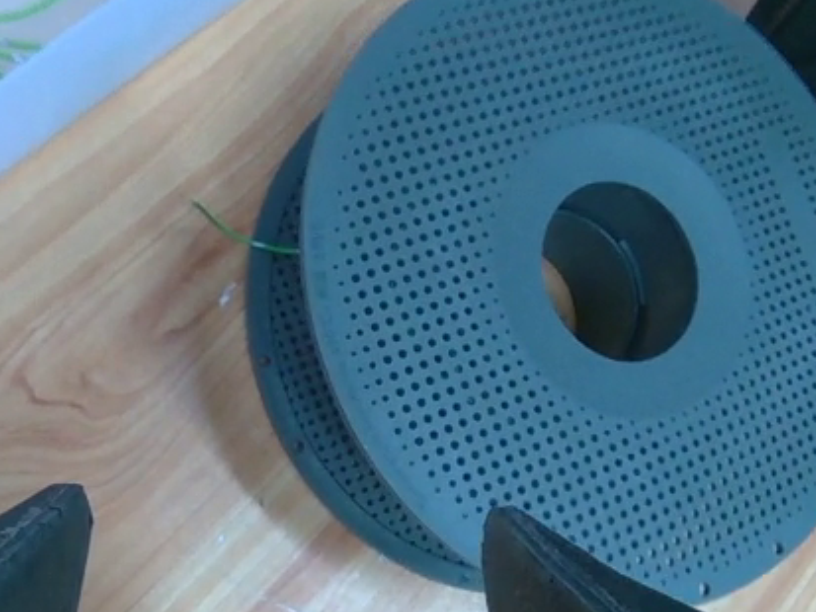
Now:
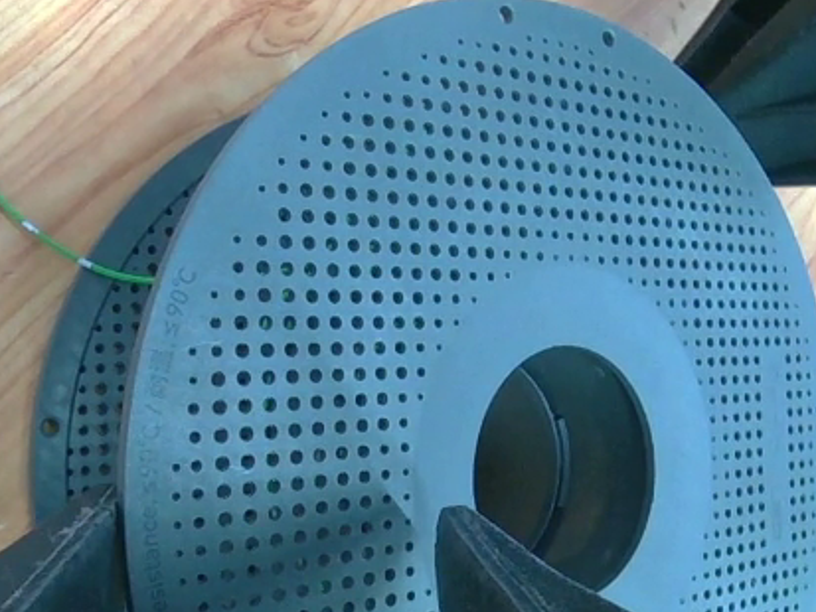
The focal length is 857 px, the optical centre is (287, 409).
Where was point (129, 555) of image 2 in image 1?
[338, 401]
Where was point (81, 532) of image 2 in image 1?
on the gripper
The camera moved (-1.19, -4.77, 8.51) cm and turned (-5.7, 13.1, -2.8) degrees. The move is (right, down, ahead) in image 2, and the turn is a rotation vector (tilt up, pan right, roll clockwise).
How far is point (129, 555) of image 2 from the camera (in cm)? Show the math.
In image 1: (338, 401)
Lens distortion: small
With the camera's turn undone = (338, 401) rotated by (5.7, -13.1, 2.8) degrees = (143, 312)
Disparity in y = 312 - 555 = -243 px
Pixels from centre = 312 - 409 = -97 px
Depth = (focal length * move down - pixels from centre * move ahead) / disparity = (857 * (-4.77) - (-97) * 8.51) / (-243) = (-4087.89 - (-825.47)) / (-243) = -3262.42 / (-243) = 13.4 cm
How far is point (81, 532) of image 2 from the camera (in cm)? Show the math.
In image 1: it moves with the camera, so can't triangulate
Depth ≈ 12.2 cm
